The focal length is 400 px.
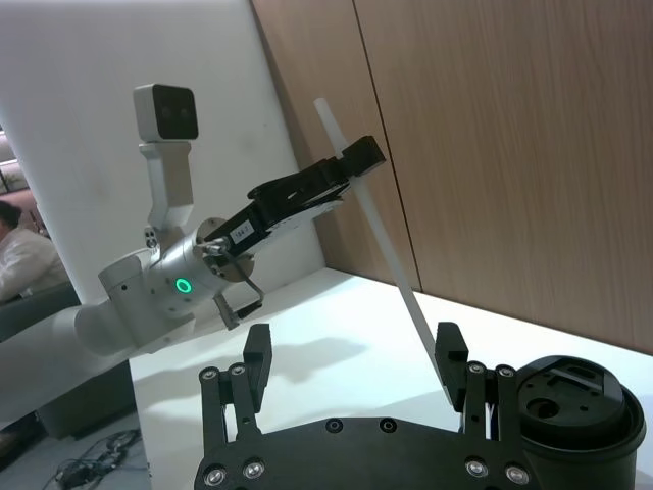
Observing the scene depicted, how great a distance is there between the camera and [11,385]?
1.204 ft

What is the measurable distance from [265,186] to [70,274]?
0.70m

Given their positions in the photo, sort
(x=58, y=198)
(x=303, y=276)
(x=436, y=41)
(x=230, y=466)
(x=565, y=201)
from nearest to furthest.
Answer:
(x=230, y=466) < (x=565, y=201) < (x=436, y=41) < (x=58, y=198) < (x=303, y=276)

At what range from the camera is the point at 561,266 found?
48.6cm

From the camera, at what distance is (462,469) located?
0.354 ft

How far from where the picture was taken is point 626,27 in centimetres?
34.6

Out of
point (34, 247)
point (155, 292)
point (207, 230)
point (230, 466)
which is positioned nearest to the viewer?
point (230, 466)

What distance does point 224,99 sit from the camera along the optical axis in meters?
0.87

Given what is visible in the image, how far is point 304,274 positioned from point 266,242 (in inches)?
28.29

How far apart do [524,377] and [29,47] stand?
2.902ft

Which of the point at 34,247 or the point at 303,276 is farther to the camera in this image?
the point at 34,247

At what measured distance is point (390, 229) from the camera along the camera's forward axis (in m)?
0.76

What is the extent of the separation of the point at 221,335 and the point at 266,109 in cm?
51.4

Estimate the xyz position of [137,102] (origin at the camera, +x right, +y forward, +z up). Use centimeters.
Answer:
(-14.3, 29.8, 10.7)

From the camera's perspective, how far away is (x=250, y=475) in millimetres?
104

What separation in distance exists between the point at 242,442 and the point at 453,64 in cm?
52.4

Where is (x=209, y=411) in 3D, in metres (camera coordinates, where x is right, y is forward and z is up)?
(-0.041, 0.136, -0.057)

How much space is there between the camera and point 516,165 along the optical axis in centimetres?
48.7

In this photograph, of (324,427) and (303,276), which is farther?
(303,276)

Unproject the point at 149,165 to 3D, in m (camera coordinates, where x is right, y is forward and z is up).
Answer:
(-0.142, 0.316, 0.063)

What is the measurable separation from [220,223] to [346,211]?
1.854ft

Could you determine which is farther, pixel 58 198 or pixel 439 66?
pixel 58 198

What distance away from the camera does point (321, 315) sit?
2.467ft
